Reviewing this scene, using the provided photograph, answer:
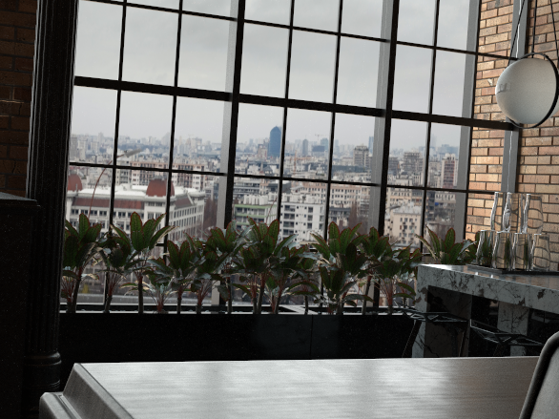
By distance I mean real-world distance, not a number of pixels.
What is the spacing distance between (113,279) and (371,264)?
176 centimetres

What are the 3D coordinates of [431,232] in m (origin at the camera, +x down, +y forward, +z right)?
(0.16, 6.24, 1.09)

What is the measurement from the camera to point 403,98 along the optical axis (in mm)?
6470

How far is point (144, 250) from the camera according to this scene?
526cm

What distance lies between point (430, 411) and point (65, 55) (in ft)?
12.7

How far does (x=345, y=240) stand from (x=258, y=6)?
1.74 metres

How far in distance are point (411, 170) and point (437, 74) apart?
762 mm

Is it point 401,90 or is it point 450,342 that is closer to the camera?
point 450,342

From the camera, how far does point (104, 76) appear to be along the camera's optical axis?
17.9 ft

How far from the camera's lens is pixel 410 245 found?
6.09m

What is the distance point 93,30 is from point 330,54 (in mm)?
1758

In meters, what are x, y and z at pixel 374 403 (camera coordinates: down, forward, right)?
(0.10, 0.43, 0.05)

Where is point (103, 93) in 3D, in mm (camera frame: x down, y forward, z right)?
(-763, 5457, -1152)

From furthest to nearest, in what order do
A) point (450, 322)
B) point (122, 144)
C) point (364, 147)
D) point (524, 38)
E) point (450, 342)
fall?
point (524, 38) → point (364, 147) → point (122, 144) → point (450, 342) → point (450, 322)

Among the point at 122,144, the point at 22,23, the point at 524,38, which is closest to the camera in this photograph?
the point at 22,23

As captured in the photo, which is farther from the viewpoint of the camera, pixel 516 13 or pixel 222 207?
pixel 516 13

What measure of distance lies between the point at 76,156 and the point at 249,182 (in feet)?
4.07

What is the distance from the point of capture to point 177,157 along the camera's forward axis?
18.7ft

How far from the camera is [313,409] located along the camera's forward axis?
0.41m

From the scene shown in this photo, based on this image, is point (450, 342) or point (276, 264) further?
point (276, 264)

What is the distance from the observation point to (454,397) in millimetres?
457

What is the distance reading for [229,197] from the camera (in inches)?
228

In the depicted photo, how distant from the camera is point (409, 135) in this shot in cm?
651
